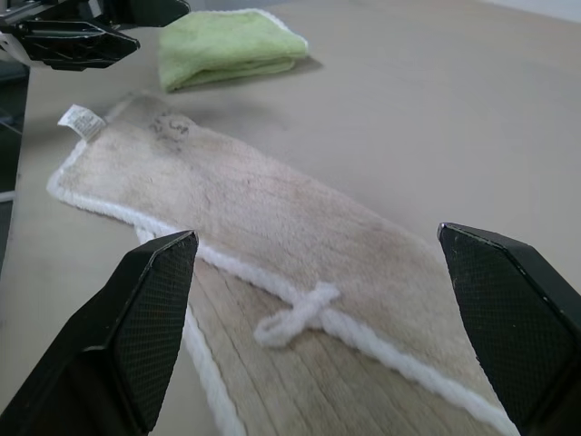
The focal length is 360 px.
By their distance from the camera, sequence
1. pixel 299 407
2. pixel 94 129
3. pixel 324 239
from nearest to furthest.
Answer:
pixel 299 407 → pixel 324 239 → pixel 94 129

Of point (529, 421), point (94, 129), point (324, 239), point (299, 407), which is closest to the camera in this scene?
point (529, 421)

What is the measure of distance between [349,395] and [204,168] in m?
0.20

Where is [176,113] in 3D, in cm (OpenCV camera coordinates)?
(-10.9, -10.4, 35.5)

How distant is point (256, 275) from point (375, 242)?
0.245 ft

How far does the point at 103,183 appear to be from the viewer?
278mm

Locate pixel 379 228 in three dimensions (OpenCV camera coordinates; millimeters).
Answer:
(59, 7, 226)

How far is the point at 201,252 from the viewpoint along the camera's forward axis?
0.22 meters

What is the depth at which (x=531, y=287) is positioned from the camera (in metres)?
0.07

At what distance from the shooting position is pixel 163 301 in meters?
0.08

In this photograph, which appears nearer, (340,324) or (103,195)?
(340,324)

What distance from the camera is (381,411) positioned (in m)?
0.14

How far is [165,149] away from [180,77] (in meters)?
0.12

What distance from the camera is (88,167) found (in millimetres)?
295

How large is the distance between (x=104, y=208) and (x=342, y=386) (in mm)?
202

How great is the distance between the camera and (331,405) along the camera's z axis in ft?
0.49

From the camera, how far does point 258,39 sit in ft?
1.36

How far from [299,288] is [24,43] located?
25.5cm

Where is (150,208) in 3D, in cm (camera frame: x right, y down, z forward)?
(-9.6, -0.7, 25.1)

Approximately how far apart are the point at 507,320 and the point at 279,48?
0.40 metres

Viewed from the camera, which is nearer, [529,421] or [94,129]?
[529,421]

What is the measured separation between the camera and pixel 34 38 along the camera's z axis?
246 mm

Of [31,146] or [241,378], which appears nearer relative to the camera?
[241,378]
